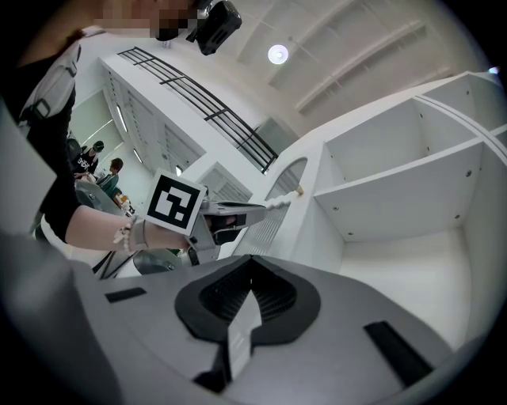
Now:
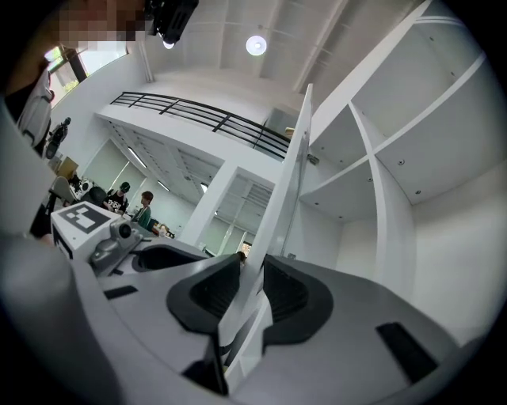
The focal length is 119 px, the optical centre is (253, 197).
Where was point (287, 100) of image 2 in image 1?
[286, 115]
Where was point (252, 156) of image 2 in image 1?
[234, 156]
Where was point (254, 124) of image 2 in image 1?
[246, 126]
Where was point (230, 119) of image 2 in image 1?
[226, 114]
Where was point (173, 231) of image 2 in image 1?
[134, 206]
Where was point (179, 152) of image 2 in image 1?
[165, 127]
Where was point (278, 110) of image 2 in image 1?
[273, 121]
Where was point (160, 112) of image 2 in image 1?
[161, 82]
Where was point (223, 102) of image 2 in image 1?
[225, 94]
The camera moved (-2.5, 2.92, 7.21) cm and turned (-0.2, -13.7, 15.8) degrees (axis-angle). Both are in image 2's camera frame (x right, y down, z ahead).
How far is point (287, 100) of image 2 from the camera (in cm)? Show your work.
In image 1: (286, 115)
Lens distortion: too large to triangulate
Depth ≈ 273.0 cm
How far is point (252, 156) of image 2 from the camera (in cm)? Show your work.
In image 1: (234, 156)
Lens distortion: small
Corrected for the turn = (234, 156) rotated by (0.2, 13.7, -15.8) degrees = (252, 159)
Parallax in y = 159 - 156 = 3 px, too small to triangulate
Depth ≈ 182.7 cm
